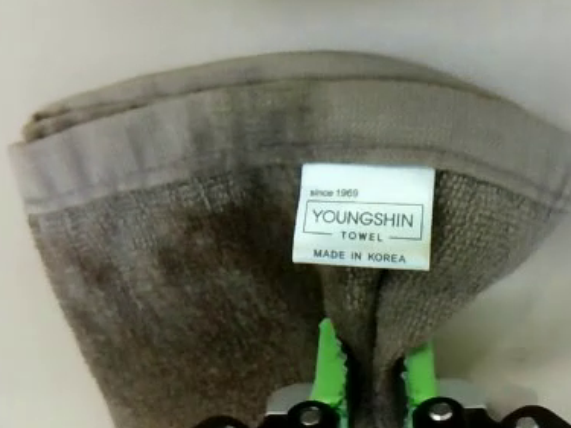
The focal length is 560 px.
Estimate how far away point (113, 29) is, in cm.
14.0
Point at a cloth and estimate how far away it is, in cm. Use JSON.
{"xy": [160, 180], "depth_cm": 13.3}
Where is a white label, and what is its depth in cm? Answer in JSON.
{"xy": [363, 215], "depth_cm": 12.9}
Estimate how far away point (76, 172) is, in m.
0.13
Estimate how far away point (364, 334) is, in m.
0.13
